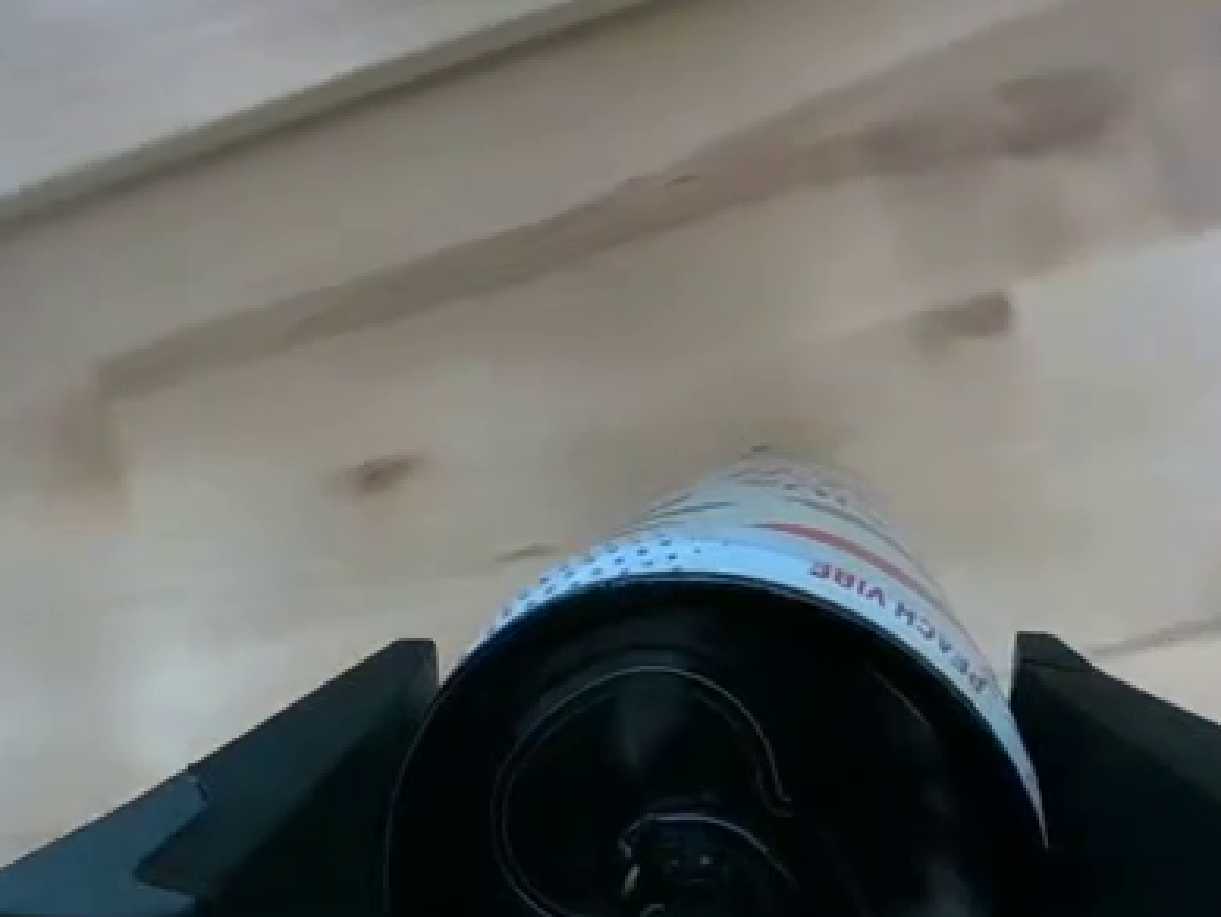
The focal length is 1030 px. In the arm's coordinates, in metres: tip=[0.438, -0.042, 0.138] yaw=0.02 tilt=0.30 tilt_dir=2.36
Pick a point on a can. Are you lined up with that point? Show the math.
Can: at (720, 821)
Spot straight below the gripper: (742, 708)
Gap right in the picture ~ 0.001 m
Gap up in the picture ~ -0.001 m
Picture right, in the arm's axes = (cos(yaw), sin(yaw)) = (cos(0.02), sin(0.02)) = (1.000, 0.020)
Picture up, in the arm's axes = (-sin(yaw), cos(yaw)) = (-0.020, 1.000)
Move = gap right * picture right + gap up * picture up = 0.001 * (1.000, 0.020) + (-0.001) * (-0.020, 1.000) = (0.001, -0.001) m
New position = tip + move = (0.438, -0.042) + (0.001, -0.001) = (0.439, -0.043) m
Length of the move = sqrt(0.001**2 + (-0.001)**2) = 0.001 m
Lined up (within 0.02 m)? 0.001 < 0.02, so yes
